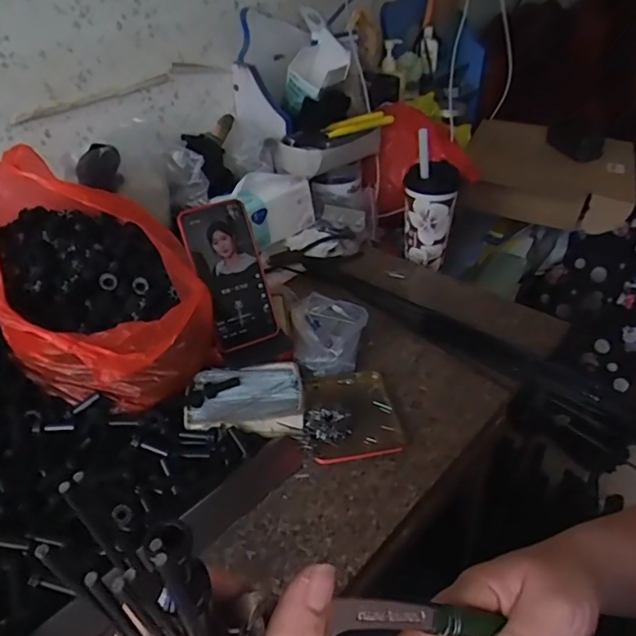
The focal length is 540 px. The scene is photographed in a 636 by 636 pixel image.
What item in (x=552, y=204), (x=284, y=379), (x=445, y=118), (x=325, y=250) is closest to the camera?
(x=284, y=379)

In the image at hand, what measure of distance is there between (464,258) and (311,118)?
1.569 feet

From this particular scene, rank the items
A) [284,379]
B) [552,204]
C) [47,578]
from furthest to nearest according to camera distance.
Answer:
[552,204]
[284,379]
[47,578]

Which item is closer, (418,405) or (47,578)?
(47,578)

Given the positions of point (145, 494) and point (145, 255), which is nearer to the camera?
point (145, 494)

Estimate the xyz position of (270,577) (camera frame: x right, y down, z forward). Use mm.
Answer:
(-41, 226, 466)

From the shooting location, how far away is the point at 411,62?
3.959 ft

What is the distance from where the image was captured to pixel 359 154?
96.7 centimetres

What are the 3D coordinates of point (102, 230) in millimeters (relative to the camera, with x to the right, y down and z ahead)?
(-255, -104, 634)

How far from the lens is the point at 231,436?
554mm

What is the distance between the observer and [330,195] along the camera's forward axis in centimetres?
92.6

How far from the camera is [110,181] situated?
28.90 inches

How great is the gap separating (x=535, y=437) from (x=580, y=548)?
1314mm

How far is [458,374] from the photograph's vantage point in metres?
0.65

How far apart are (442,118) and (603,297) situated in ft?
1.95

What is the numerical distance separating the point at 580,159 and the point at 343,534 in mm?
983

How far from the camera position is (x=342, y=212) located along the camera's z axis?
2.990 feet

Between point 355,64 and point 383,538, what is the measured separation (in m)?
0.82

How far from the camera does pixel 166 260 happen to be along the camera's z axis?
0.56 m

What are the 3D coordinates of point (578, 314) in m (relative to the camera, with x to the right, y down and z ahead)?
(0.656, -0.009, 1.348)

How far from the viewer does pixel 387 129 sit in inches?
38.57

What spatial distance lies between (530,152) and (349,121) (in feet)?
1.49

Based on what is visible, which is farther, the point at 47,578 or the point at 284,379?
the point at 284,379
